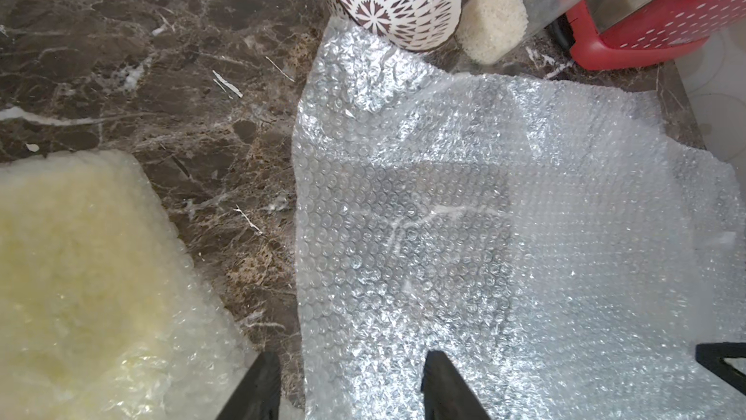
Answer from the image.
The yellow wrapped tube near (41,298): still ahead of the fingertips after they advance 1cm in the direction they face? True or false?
true

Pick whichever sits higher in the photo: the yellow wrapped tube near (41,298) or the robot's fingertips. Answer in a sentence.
In the photo, the yellow wrapped tube near (41,298) appears higher than the robot's fingertips.

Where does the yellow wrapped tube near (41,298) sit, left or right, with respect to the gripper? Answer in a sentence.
With respect to the fingers, the yellow wrapped tube near (41,298) is located on the left.

